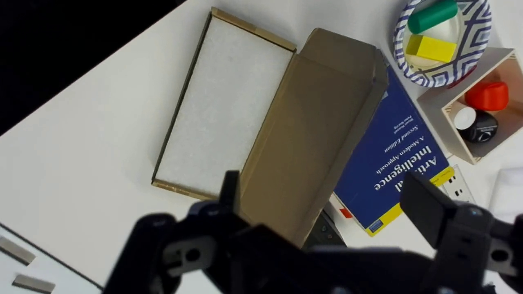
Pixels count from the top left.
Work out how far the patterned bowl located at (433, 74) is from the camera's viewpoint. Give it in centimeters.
48.8 cm.
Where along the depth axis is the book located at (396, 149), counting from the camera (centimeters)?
49.4 cm.
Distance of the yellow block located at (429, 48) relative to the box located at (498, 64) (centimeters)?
10.6 cm.
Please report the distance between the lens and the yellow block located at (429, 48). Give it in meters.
0.465 m.
